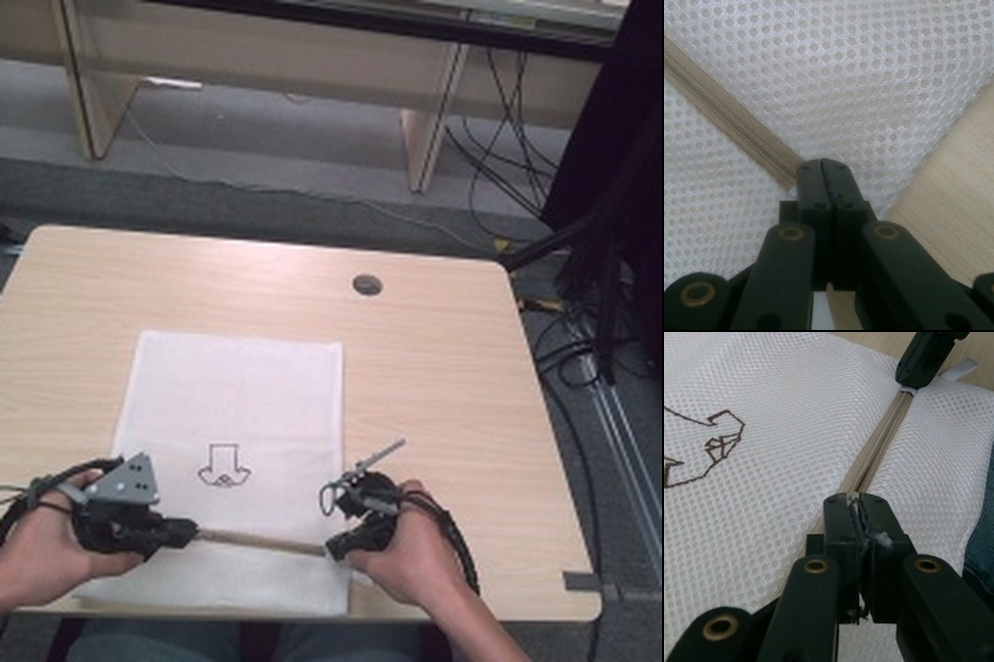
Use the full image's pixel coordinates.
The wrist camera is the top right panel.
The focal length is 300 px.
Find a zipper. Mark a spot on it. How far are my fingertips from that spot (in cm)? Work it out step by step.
Where the fingertips would meet: at (816, 182), depth ~ 11.2 cm
Zipper: at (700, 88), depth ~ 12.0 cm
Forward = object depth - fingertip depth = 12.0 - 11.2 = 0.8 cm
Right of the fingertips ~ -4.6 cm
Down from the fingertips ~ -3.7 cm
Straight-line distance = sqrt(forward**2 + right**2 + down**2) = sqrt(0.8**2 + (-4.6)**2 + (-3.7)**2) = 6.0 cm
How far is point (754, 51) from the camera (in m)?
0.12
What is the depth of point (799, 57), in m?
0.12
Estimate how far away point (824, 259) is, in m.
0.07
